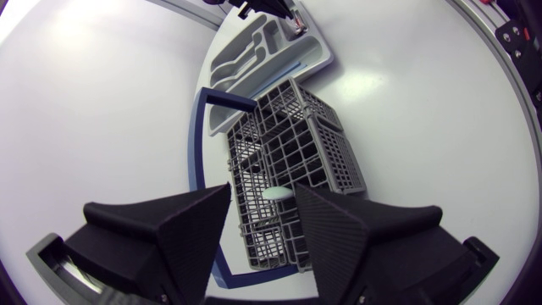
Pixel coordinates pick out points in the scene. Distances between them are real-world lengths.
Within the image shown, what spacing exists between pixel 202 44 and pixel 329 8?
89.7 centimetres

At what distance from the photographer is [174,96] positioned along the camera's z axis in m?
0.765

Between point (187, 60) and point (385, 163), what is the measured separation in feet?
3.229

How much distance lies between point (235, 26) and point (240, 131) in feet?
1.936

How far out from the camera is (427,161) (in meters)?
0.184

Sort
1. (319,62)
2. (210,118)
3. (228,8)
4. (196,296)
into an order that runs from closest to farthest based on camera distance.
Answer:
(196,296)
(319,62)
(210,118)
(228,8)

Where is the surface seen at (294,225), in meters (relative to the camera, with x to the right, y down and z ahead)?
(0.033, 0.092, 0.185)

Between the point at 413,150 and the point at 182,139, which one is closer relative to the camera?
the point at 413,150

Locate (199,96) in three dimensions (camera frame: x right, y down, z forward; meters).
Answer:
(-0.070, -0.046, 0.200)

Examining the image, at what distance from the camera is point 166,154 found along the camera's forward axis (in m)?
0.647

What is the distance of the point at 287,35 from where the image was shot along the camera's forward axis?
15.17 inches

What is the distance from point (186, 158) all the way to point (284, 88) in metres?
0.581

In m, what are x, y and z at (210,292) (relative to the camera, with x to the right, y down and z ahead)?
(-0.174, 0.512, 0.466)

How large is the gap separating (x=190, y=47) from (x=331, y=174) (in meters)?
1.059

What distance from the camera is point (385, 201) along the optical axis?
0.713 ft

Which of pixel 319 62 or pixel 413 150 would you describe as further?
pixel 319 62

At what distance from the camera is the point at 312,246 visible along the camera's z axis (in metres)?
0.086

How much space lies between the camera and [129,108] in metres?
0.594

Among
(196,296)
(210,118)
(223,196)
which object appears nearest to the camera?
(196,296)

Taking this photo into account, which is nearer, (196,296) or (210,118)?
(196,296)

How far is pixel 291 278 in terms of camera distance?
0.291m

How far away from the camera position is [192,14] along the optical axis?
2.368ft

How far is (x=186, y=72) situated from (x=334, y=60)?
76.8 cm
